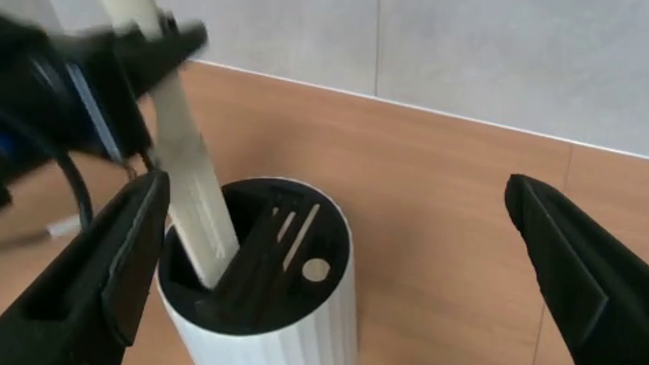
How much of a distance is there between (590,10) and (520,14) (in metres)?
0.080

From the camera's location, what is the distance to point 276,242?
347 mm

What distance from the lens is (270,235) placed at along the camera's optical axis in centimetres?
35.0

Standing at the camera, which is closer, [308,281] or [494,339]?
[308,281]

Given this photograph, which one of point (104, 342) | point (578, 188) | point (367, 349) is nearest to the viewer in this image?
point (104, 342)

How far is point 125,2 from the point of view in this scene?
0.231 m

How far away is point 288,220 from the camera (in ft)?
1.177

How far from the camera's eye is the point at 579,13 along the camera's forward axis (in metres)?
0.577

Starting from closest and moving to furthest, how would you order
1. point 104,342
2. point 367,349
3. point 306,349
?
point 104,342 → point 306,349 → point 367,349

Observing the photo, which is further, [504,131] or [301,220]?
[504,131]

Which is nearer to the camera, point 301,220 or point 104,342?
point 104,342

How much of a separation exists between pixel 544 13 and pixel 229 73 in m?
0.561

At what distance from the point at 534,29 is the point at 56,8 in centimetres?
97.9

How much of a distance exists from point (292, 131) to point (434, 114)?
0.783ft

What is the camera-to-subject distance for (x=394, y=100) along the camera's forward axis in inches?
30.73

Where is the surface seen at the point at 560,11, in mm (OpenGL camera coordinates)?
(300, 217, -586)

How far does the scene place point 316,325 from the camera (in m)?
0.314

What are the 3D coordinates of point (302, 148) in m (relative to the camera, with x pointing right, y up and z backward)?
(-0.036, 0.055, -0.746)

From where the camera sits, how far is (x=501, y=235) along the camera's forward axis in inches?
23.63

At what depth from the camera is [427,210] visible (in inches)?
24.99

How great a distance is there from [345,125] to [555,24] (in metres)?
0.339

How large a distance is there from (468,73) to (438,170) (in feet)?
0.506

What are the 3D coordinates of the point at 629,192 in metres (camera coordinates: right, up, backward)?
(0.428, -0.015, -0.643)
